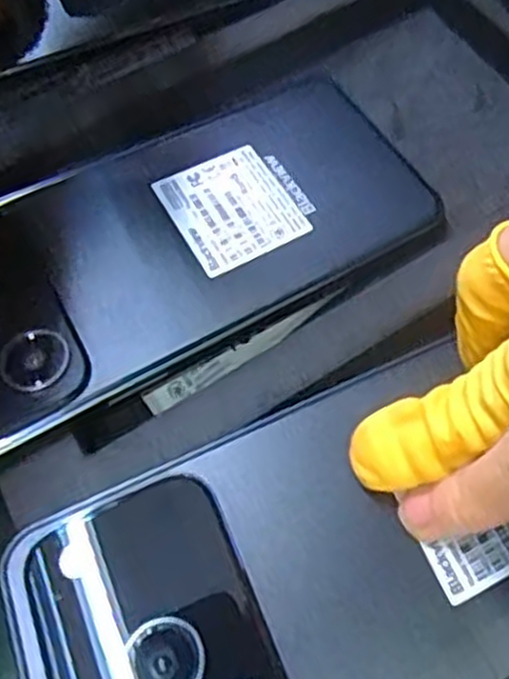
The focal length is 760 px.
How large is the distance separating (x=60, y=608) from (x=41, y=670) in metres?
0.012

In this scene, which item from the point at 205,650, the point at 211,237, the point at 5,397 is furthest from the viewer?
the point at 211,237

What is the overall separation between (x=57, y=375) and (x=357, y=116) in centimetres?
13.1

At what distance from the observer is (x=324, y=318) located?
212mm

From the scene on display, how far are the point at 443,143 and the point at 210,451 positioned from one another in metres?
0.133

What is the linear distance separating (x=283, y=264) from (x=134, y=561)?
0.285 feet

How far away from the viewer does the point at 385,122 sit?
25.5cm

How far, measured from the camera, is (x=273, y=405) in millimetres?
202

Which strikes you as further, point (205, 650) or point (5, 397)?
point (5, 397)

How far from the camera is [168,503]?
19.0cm

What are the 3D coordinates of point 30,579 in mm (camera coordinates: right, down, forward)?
(-47, 50, 183)

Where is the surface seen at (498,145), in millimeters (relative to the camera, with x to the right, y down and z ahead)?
(85, -67, 249)

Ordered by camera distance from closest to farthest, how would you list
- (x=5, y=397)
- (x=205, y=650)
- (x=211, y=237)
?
(x=205, y=650)
(x=5, y=397)
(x=211, y=237)

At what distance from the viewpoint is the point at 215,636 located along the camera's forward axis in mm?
176

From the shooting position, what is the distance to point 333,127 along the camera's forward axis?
0.252m

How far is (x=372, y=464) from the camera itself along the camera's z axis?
0.183m

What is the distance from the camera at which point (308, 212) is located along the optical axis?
231mm

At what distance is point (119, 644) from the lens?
175 millimetres

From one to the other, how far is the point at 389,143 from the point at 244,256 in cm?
7.1

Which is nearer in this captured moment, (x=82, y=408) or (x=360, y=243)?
(x=82, y=408)

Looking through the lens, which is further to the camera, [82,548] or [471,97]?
[471,97]

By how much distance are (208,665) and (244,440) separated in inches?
1.92

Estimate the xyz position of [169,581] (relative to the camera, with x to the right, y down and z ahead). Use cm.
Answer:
(-1.8, 5.1, 18.2)
